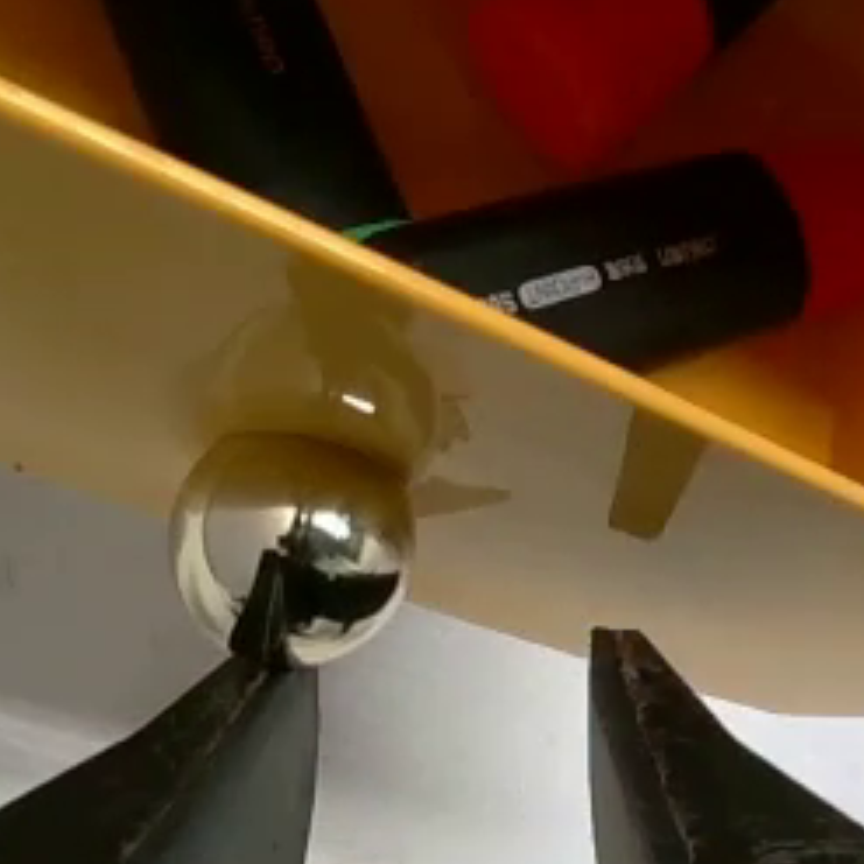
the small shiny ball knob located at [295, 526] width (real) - 0.8 inches
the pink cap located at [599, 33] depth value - 7.4 inches
